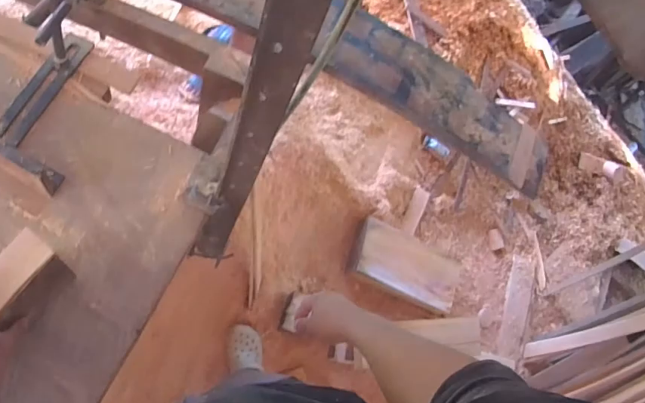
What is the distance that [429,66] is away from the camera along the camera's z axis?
3.634 ft

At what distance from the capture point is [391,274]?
5.246 feet

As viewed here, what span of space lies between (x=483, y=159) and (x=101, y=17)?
944 mm

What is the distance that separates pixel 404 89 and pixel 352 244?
2.373 feet

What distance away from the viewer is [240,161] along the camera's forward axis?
1.850 ft

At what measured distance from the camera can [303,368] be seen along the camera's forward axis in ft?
4.860

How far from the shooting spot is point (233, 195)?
657 millimetres

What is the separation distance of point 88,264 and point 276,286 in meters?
0.874

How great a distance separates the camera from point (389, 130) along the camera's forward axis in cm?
181.7

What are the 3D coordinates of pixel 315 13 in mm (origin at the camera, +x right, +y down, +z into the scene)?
(1, -138, 325)

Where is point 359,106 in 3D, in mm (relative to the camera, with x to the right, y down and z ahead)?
(153, -363, 1788)

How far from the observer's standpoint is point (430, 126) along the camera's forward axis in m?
1.065

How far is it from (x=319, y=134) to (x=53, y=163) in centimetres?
109.9

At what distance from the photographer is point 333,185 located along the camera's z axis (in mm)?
1593

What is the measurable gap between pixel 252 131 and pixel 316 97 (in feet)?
4.103

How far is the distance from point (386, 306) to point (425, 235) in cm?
32.1

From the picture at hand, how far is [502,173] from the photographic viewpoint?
1087 mm

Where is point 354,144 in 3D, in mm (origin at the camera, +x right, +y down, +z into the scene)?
(125, -210, 1741)
